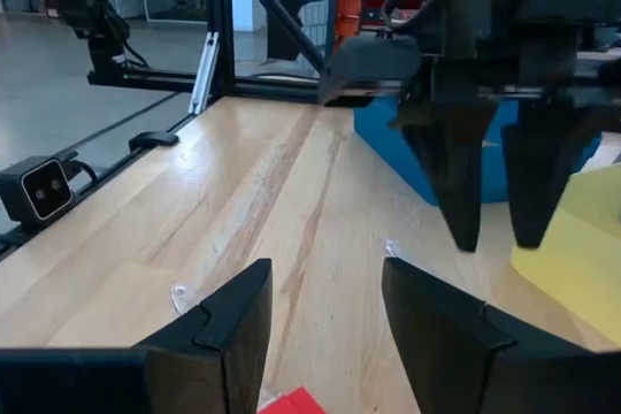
how much to nudge the hand left or right for the yellow bin at (591, 266)
Use centimeters. A rough figure will do.
Answer:
Right 19 cm.
In the approach direction, what's the distance between the fingertips and the yellow bin at (591, 266) (centimeters)? A rough figure will do.
Answer:
12 cm.
